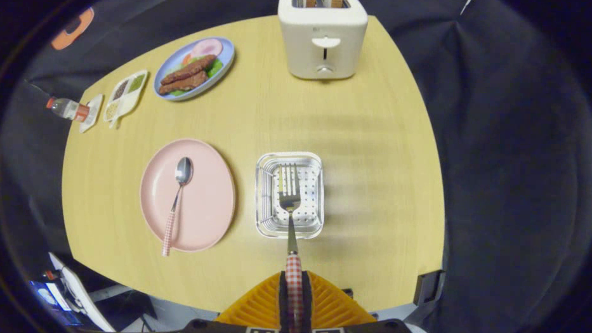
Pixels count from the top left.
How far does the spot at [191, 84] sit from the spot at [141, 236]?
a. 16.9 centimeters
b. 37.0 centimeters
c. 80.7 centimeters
b.
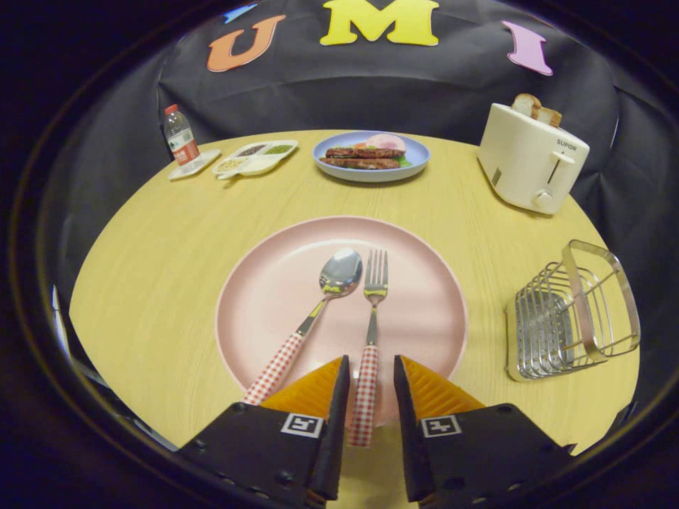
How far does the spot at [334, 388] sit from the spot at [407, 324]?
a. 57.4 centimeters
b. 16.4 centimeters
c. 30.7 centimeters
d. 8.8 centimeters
d.
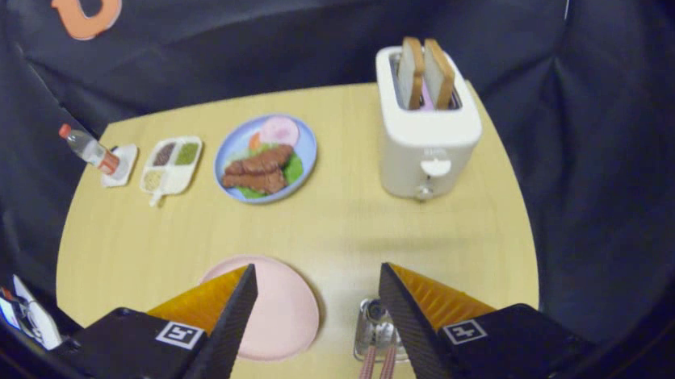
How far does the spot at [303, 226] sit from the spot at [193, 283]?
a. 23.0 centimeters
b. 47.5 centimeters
a.
